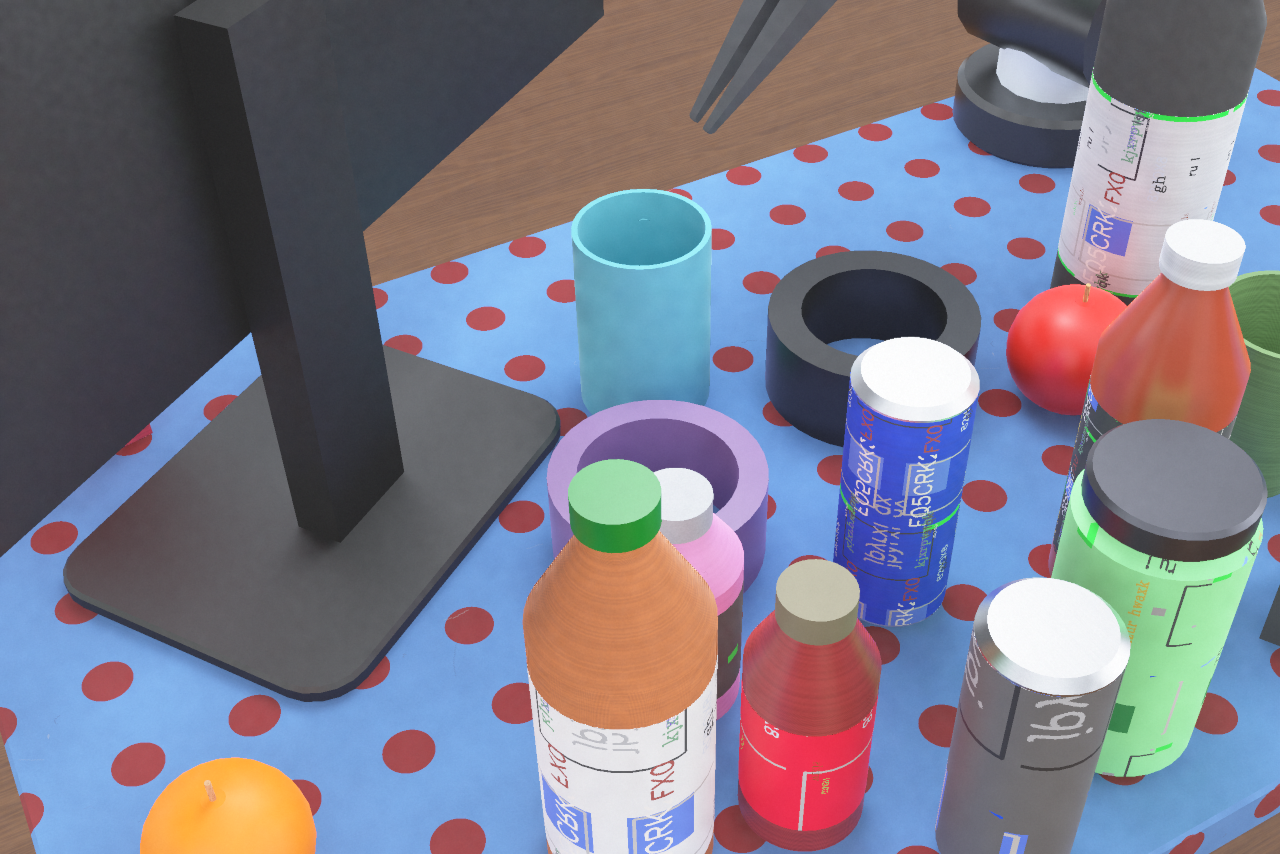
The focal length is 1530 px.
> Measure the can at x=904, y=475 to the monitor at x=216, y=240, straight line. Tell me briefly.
Just about 30.0 cm.
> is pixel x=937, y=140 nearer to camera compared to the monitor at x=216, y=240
No
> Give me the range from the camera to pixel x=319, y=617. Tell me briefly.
70.0 cm, roughly.
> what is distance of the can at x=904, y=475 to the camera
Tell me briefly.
I'd say 63.3 cm.
